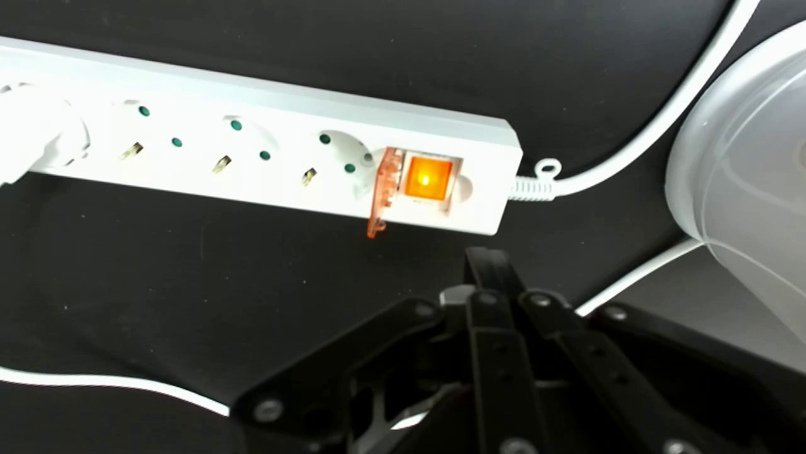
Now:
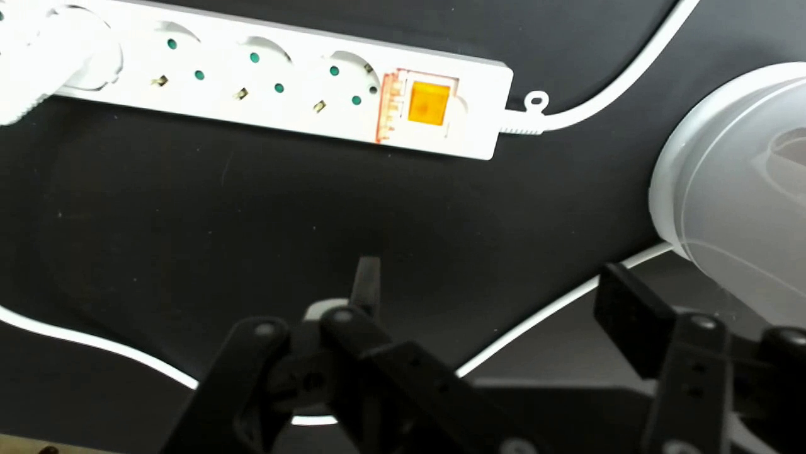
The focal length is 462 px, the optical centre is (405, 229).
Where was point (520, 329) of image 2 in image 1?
hidden
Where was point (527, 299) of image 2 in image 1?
hidden
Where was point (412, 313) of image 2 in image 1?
hidden
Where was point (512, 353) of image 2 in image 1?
hidden
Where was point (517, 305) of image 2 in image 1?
hidden
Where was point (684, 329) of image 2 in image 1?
on the gripper
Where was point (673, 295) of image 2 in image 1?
[711, 286]
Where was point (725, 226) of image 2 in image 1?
[751, 245]
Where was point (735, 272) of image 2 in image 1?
[768, 295]
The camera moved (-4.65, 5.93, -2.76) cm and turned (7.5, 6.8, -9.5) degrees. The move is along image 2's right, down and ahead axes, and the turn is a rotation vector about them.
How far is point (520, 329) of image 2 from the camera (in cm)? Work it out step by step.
Match in image 1: hidden, so can't triangulate
Depth by eye ≈ 34.7 cm
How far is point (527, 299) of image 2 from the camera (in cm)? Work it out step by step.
Match in image 1: hidden, so can't triangulate
Depth by eye ≈ 34.2 cm
